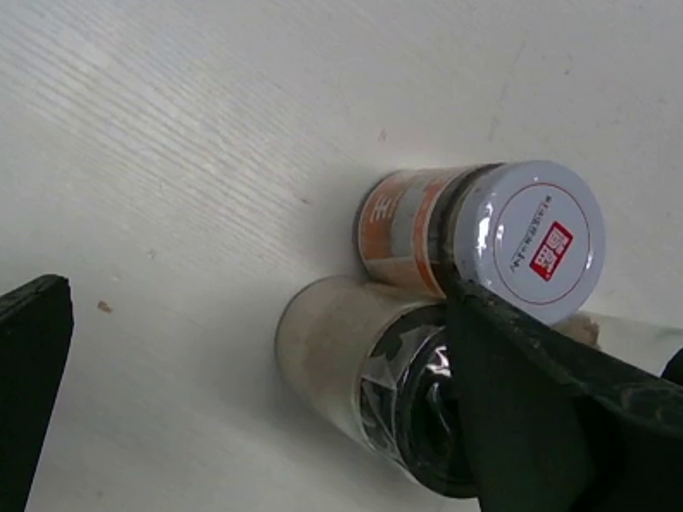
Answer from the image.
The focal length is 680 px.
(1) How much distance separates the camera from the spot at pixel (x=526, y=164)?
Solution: around 249 millimetres
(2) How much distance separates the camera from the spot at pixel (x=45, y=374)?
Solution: around 130 millimetres
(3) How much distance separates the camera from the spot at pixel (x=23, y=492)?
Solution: around 121 millimetres
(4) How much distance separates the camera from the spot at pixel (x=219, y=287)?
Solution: around 298 millimetres
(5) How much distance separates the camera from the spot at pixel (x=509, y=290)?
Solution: around 248 millimetres
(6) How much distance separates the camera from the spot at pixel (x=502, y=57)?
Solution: around 356 millimetres
